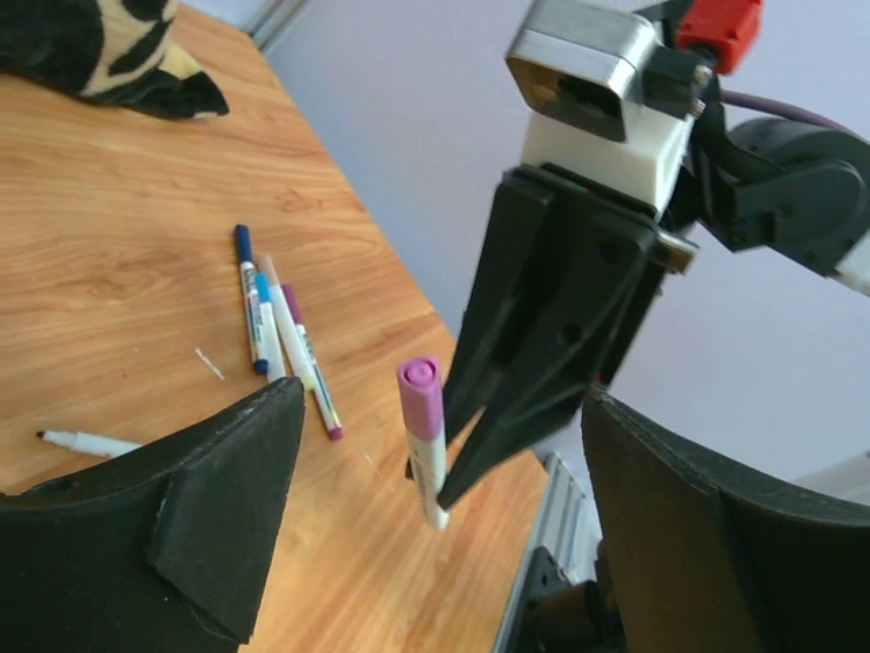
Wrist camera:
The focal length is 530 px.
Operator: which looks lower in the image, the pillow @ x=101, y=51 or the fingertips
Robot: the fingertips
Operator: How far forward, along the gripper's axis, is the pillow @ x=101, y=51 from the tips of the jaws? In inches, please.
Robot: 10.9 in
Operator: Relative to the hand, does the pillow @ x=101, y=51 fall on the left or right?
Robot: left
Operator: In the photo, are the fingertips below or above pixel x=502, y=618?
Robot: above
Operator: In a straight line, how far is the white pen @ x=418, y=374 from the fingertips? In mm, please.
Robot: 10 mm
